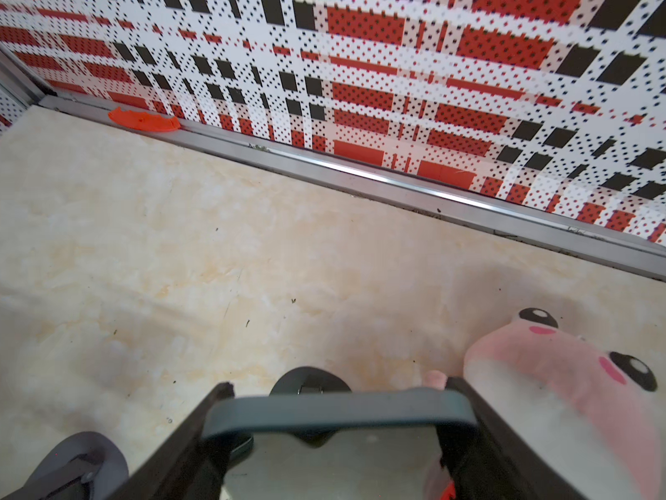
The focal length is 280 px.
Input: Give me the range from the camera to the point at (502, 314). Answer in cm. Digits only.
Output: 26.6
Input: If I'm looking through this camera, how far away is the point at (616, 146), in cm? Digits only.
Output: 25.2
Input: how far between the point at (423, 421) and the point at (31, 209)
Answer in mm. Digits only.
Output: 477
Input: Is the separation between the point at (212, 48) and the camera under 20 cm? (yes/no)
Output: no
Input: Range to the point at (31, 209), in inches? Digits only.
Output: 13.4
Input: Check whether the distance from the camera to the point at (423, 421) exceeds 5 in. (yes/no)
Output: no
